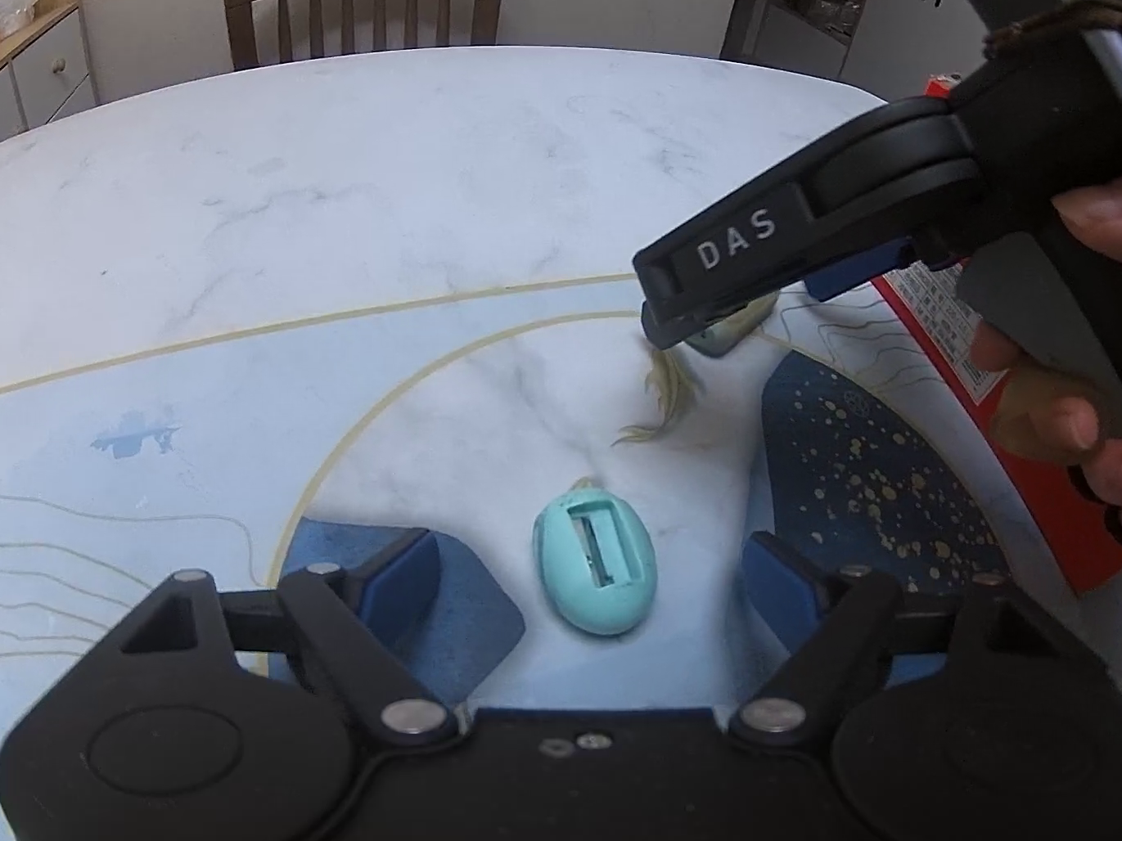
the turquoise egg-shaped plastic sharpener width across (cm): 3.0
